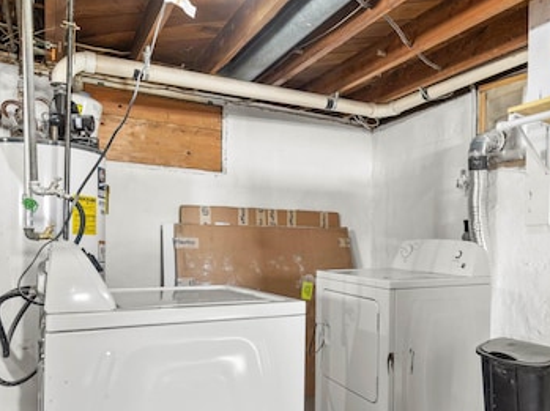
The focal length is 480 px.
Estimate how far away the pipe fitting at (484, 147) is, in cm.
276.8
